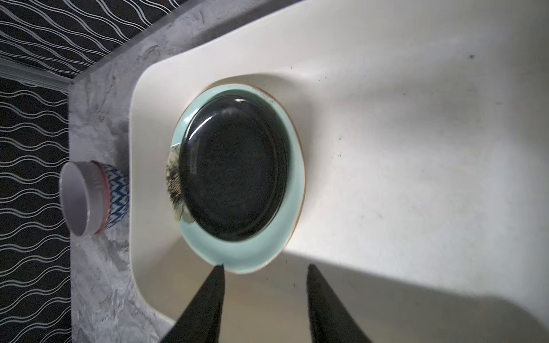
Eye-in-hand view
Align with the mint plate @ (252, 255): left or right?
Left.

How far must the end effector move forward until its tips are level with the mint plate @ (252, 255)?
About 3.2 inches.

Estimate the left/right move needed to align the gripper with the red-patterned bowl @ (117, 199).
9.4 inches to the left.

how much further does the gripper need to advance to be level with the red-patterned bowl @ (117, 199)
About 7.9 inches.

